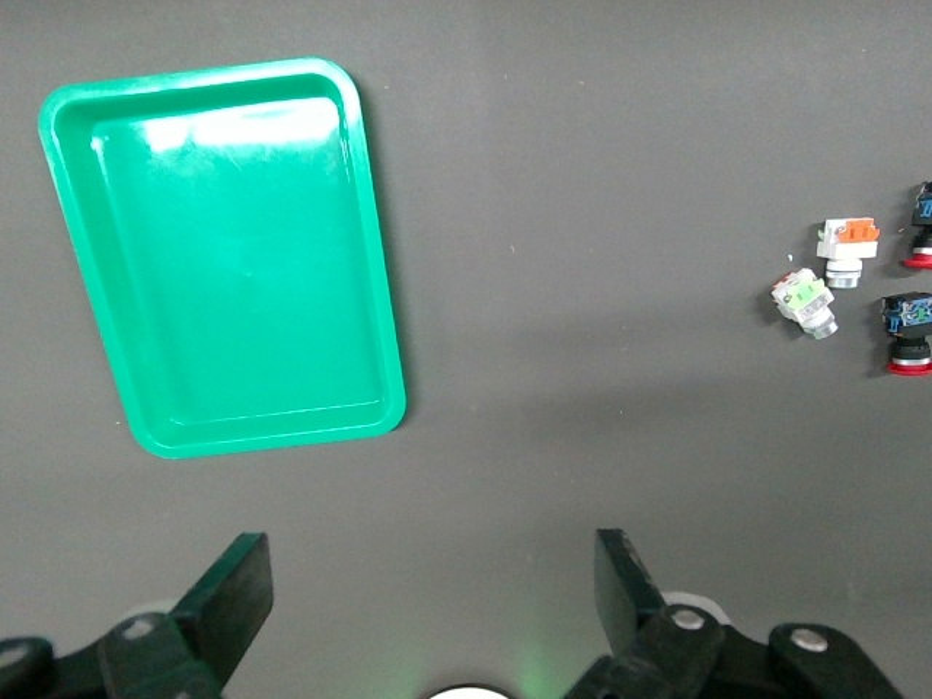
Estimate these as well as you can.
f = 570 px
1. I need the width of the green tray. [inches] Use a full sentence.
The green tray measures 10.6 in across.
2. how far away is the whitish green-faced button at pixel (x=804, y=300) from the green tray at pixel (x=226, y=257)
[inches] Use a full sentence.
In the real scene, the green tray and the whitish green-faced button are separated by 20.9 in, point to point.
3. Depth to the whitish green-faced button, please. [inches] Use a full sentence.
The whitish green-faced button appears at a camera distance of 20.1 in.
